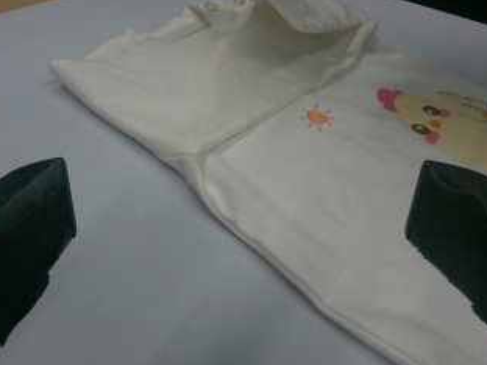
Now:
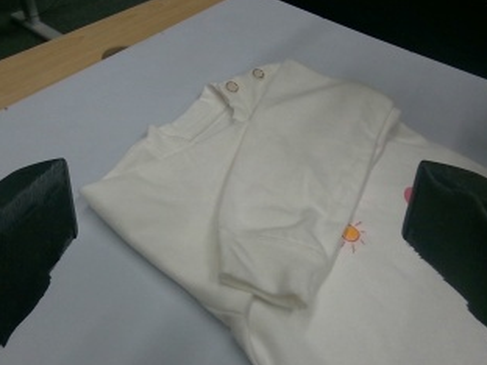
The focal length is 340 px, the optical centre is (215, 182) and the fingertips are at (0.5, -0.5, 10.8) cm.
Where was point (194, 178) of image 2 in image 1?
[165, 68]
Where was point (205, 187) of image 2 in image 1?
[175, 75]
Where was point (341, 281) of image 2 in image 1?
[303, 150]
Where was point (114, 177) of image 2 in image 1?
[86, 59]
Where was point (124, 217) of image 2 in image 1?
[88, 86]
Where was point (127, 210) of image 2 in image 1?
[93, 81]
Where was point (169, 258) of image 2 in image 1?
[128, 118]
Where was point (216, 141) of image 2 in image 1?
[190, 43]
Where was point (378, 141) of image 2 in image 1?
[352, 49]
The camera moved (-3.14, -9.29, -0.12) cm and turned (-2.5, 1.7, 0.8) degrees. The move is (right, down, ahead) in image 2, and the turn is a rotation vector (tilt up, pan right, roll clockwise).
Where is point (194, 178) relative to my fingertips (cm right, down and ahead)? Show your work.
Match in image 1: (165, 68)
Lens distortion: small
Without the rotation = (165, 68) rotated by (2.5, -1.7, -0.8) degrees = (152, 51)
Parallax in y = 51 - 178 = -127 px
Pixels from centre = 51 - 182 = -131 px
Depth = (focal length * move down - pixels from centre * move ahead) / parallax = (340 * (-9.29) - (-131) * (-0.12)) / (-127) = (-3158.6 - 15.72) / (-127) = -3174.32 / (-127) = 25.0 cm
Right of the camera = (x - centre x) * depth / focal length = (194 - 215) * 25.0 / 340 = -1.5 cm
Down from the camera = (y - centre y) * depth / focal length = (178 - 182) * 25.0 / 340 = -0.3 cm
From the fingertips = (right, down, depth) - fingertips = (-1.5, -0.3, 25.0) - (0.5, -0.5, 10.8) = (-2.0, 0.2, 14.2) cm
Would closing now pinch that exact spot? no
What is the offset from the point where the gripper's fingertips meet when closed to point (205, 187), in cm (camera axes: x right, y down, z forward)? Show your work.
Match in image 1: (175, 75)
Lens distortion: small
Without the rotation = (175, 75) rotated by (2.5, -1.7, -0.8) degrees = (162, 59)
Parallax in y = 59 - 187 = -128 px
Pixels from centre = 59 - 182 = -123 px
Depth = (focal length * move down - pixels from centre * move ahead) / parallax = (340 * (-9.29) - (-123) * (-0.12)) / (-128) = (-3158.6 - 14.76) / (-128) = -3173.36 / (-128) = 24.8 cm
Right of the camera = (x - centre x) * depth / focal length = (205 - 215) * 24.8 / 340 = -0.7 cm
Down from the camera = (y - centre y) * depth / focal length = (187 - 182) * 24.8 / 340 = 0.4 cm
From the fingertips = (right, down, depth) - fingertips = (-0.7, 0.4, 24.8) - (0.5, -0.5, 10.8) = (-1.2, 0.9, 14.0) cm
Would closing now pinch that exact spot? no
